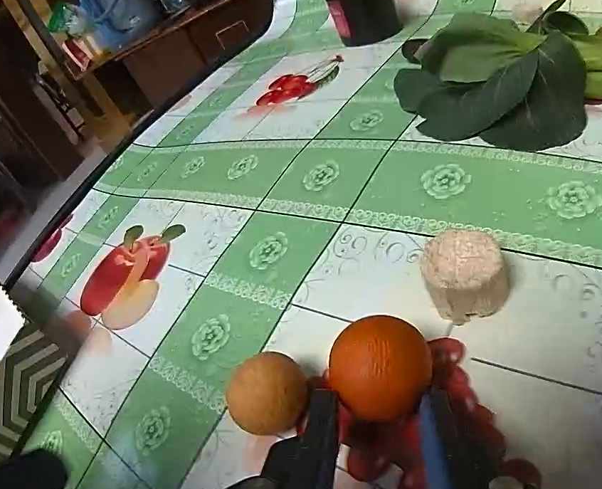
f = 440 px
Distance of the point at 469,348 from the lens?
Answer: 5.2 in.
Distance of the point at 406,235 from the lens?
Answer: 7.0 in.
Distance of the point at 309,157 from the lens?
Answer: 9.9 in.
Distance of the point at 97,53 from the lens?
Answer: 64.9 in.
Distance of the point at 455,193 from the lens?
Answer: 7.2 in.
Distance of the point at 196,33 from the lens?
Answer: 50.9 in.
